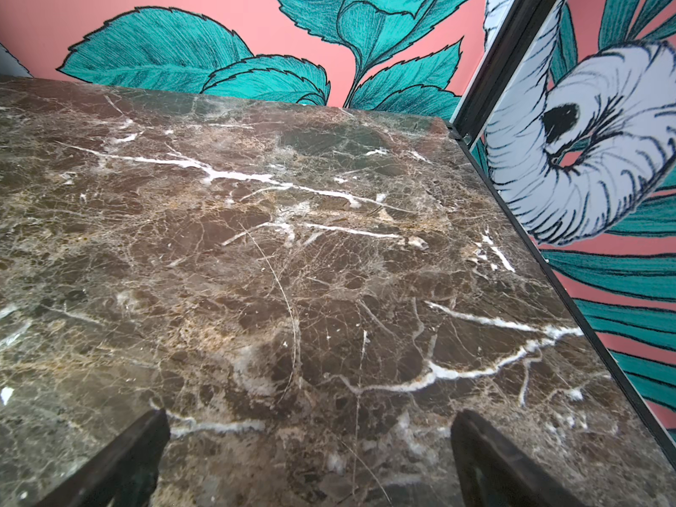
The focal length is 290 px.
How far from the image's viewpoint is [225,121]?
0.310 meters

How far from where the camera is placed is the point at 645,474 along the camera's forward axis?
17.4 cm

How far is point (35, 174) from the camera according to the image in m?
0.211

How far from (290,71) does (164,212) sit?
26.3cm

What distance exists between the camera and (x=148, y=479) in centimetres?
7.8

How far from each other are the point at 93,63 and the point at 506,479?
19.83 inches

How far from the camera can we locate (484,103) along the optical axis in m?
0.429

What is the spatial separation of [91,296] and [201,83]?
31.2cm

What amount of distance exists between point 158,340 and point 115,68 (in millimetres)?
364

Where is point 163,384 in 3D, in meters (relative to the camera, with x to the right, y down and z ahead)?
(-0.095, 0.066, 0.143)

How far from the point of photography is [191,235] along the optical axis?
20.7 cm

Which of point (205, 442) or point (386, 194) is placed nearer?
point (205, 442)

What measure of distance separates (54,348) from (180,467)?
9.5 centimetres

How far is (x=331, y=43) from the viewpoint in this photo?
36.6cm

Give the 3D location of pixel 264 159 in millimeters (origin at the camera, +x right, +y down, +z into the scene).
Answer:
(-75, -87, 281)

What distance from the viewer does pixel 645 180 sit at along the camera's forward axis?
0.881 ft

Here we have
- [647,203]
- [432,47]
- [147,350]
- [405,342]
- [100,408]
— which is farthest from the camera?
[432,47]

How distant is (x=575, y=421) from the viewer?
0.184 metres

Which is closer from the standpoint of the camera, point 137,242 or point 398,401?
point 398,401

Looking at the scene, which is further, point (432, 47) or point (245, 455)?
point (432, 47)

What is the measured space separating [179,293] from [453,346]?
0.601ft

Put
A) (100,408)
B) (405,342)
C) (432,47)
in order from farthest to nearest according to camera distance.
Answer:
(432,47) → (405,342) → (100,408)

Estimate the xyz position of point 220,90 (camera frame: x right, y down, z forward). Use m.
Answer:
(-0.159, -0.205, 0.376)
